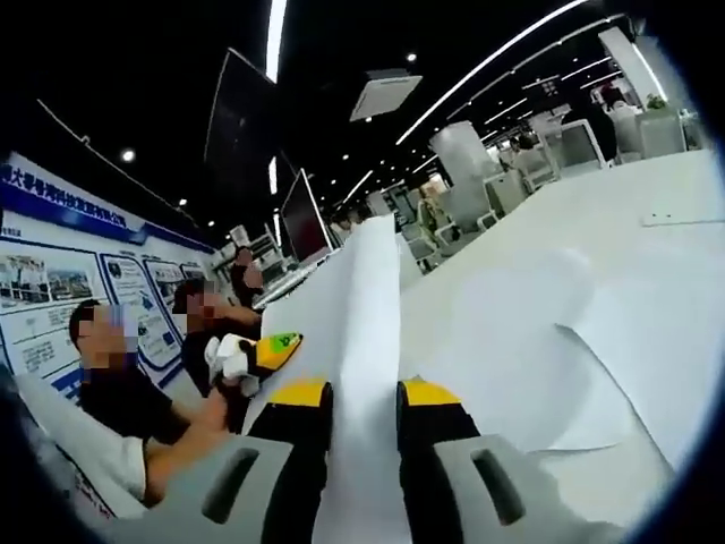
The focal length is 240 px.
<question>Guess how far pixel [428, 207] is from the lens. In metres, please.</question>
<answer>Approximately 2.431 metres.</answer>
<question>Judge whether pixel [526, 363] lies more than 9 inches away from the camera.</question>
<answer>no</answer>
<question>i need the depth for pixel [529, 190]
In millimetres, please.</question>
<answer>It's 2616 millimetres away.</answer>
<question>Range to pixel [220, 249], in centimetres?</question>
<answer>Depth: 456.3 centimetres.</answer>
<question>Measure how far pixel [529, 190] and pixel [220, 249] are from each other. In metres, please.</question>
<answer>roughly 5.861 metres</answer>
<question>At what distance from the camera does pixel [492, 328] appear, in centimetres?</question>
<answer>I'd say 22.8 centimetres.</answer>
